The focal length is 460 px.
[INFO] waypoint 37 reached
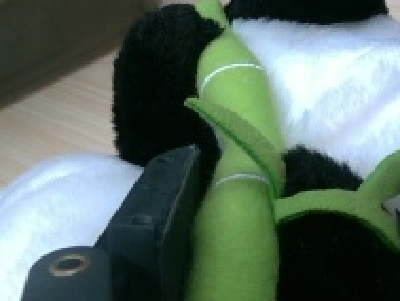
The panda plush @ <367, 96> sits twelve centimetres from the camera.
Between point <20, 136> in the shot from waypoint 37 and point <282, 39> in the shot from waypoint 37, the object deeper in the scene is point <20, 136> in the shot from waypoint 37.
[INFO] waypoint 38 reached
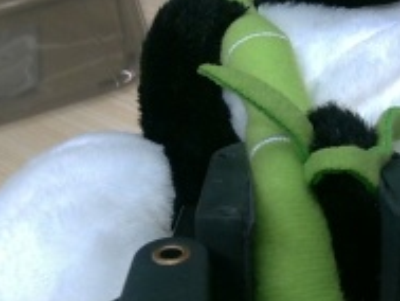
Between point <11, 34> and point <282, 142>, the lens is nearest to point <282, 142>.
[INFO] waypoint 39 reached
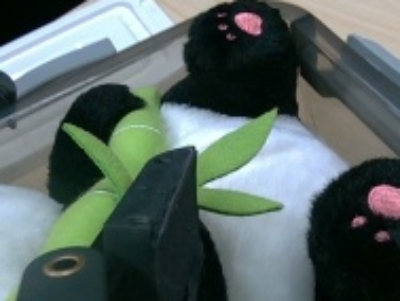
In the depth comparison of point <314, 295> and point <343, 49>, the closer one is point <314, 295>.
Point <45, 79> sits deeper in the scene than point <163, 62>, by twenty-two centimetres.
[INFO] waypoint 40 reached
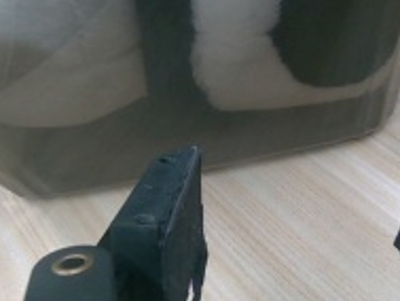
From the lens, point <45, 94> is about seventeen centimetres away.
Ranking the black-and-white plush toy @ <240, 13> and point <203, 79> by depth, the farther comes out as point <203, 79>.
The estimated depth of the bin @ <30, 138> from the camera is nineteen centimetres.
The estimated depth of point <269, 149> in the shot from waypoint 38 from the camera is nine centimetres.
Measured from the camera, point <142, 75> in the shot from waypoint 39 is twenty centimetres away.
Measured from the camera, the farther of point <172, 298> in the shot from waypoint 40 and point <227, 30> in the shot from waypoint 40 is point <227, 30> in the shot from waypoint 40.
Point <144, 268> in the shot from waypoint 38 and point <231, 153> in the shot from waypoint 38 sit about four centimetres from each other.
